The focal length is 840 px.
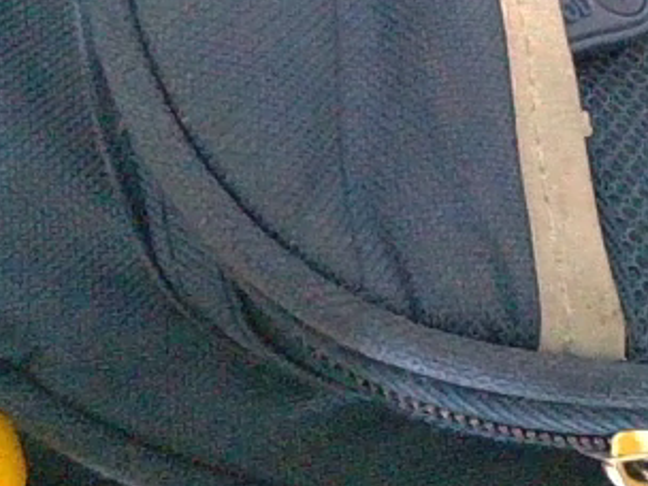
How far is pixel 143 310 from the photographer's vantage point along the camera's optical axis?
0.338ft

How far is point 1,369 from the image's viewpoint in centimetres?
10.1

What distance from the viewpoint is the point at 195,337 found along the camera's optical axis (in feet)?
0.338

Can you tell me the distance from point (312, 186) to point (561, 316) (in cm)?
3.2

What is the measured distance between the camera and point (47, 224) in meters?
0.102

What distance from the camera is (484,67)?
10.1 centimetres

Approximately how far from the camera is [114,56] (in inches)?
3.79

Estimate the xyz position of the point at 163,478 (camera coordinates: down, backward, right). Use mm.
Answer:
(26, -100, -18)

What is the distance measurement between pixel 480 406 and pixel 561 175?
0.029m

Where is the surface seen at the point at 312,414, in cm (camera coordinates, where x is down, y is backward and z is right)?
(2.0, -10.3, -0.1)

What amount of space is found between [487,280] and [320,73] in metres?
0.032

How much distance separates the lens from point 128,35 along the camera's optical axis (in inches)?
3.79

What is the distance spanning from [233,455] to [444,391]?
1.05 inches

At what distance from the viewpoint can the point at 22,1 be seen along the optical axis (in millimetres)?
110

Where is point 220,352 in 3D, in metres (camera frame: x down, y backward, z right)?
(0.013, -0.103, -0.012)

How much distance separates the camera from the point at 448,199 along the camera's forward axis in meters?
0.098

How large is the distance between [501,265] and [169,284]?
0.039 meters

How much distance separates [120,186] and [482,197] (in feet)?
0.143
